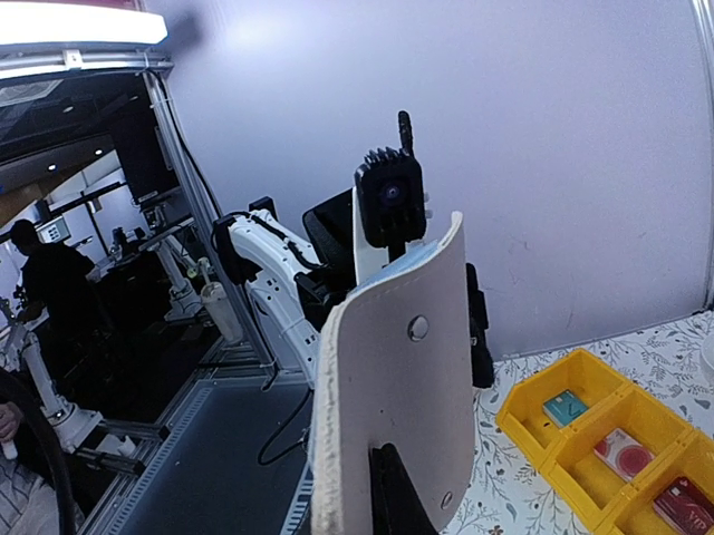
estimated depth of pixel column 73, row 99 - 337.5 centimeters.
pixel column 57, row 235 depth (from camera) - 267.7 centimeters.
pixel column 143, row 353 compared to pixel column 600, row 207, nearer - Pixel column 600, row 207.
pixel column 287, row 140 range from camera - 64.9 centimeters.
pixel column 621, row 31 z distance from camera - 44.4 centimeters.
